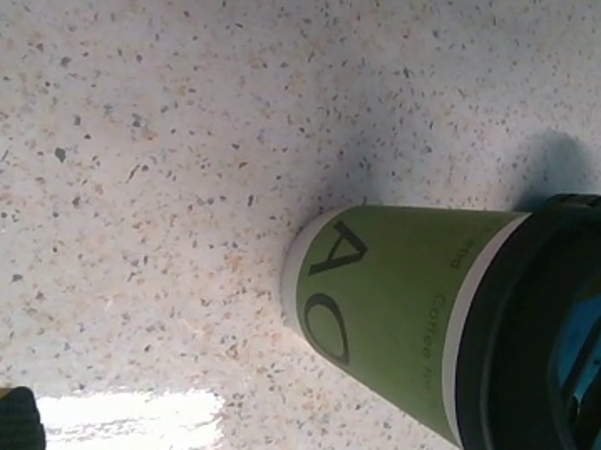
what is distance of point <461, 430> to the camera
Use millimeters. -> 178
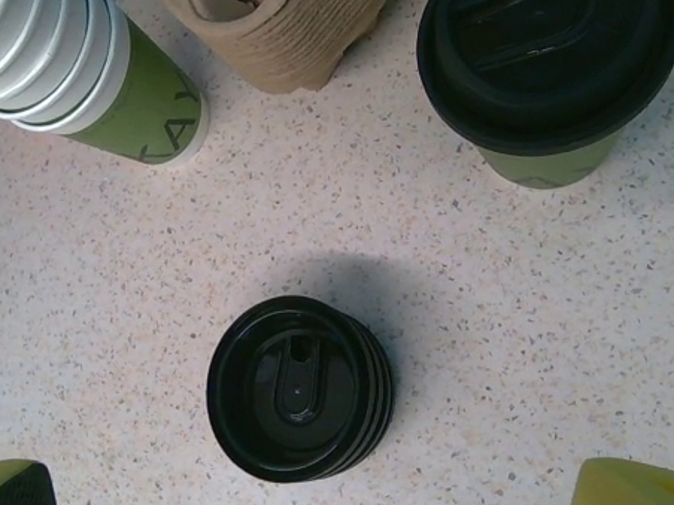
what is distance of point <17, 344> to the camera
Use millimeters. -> 422
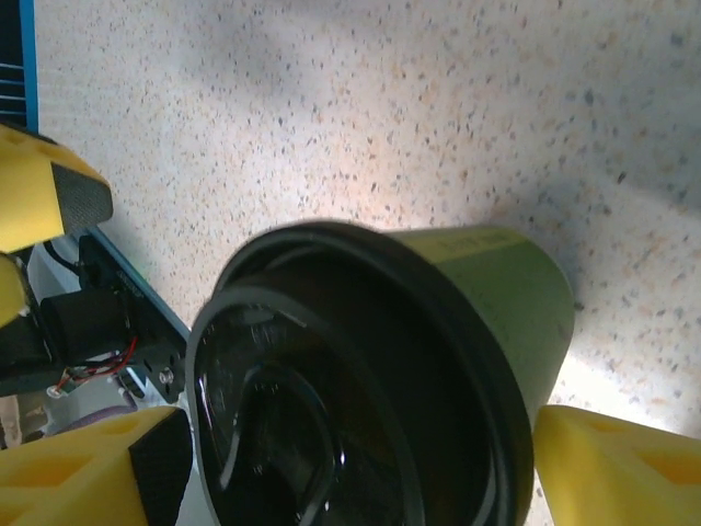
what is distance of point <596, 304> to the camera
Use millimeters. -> 157
